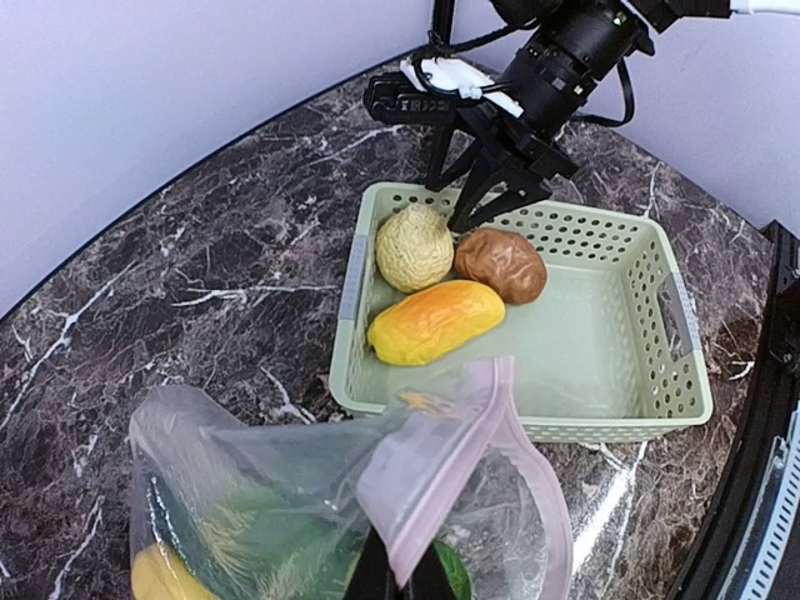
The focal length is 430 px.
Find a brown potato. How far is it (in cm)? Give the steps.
Location: (498, 259)
Opposite edges: (463, 240), (544, 286)
Apparent size = √((544 - 463)² + (286 - 240)²) = 93 px
True size ≈ 8.7 cm
Depth = focal length × true size / apparent size = 430 × 8.7 / 93 = 40.2 cm
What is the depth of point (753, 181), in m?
0.513
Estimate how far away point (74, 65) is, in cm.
32.4
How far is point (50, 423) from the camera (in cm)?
31.9
